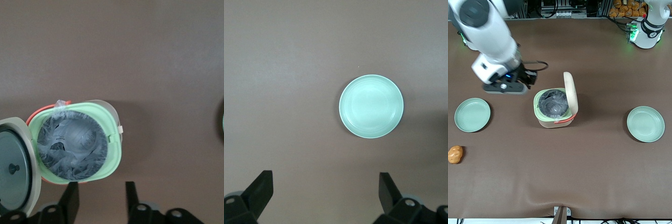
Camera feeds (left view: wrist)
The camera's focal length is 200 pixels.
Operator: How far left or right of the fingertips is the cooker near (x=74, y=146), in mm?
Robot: left by 69
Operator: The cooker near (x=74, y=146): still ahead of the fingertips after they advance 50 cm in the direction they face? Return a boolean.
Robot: false
